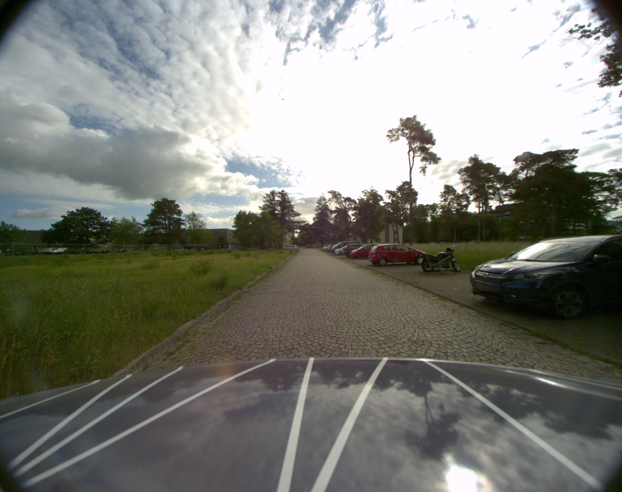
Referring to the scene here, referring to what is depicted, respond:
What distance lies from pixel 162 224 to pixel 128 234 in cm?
1693

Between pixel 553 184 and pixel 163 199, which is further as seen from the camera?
pixel 163 199

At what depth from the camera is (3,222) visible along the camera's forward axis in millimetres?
77085

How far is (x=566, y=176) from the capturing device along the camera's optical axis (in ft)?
126

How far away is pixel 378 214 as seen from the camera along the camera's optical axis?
6742cm

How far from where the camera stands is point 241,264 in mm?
16931

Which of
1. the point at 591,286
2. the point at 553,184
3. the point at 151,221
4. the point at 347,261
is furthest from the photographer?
the point at 151,221

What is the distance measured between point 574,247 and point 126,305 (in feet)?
32.8

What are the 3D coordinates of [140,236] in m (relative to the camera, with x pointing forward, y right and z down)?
(78.49, -61.81, -4.17)

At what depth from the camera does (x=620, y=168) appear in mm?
69821

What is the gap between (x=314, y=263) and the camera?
1809 centimetres

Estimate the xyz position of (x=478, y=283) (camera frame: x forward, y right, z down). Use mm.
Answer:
(5140, 3912, 829)

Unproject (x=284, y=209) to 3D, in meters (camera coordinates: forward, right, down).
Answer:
(73.41, -9.29, -13.22)

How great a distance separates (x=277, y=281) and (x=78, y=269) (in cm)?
1522

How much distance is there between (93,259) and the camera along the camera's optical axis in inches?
999

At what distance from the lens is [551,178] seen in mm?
40923

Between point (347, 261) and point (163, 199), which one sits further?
point (163, 199)

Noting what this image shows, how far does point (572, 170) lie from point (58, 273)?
71.4 meters

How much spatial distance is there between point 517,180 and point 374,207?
32.9 m

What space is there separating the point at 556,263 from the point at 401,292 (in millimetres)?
3864

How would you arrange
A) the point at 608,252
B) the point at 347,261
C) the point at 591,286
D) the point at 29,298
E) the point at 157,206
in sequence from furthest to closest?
the point at 157,206
the point at 347,261
the point at 29,298
the point at 608,252
the point at 591,286

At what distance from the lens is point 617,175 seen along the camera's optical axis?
230 ft

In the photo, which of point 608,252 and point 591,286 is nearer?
point 591,286
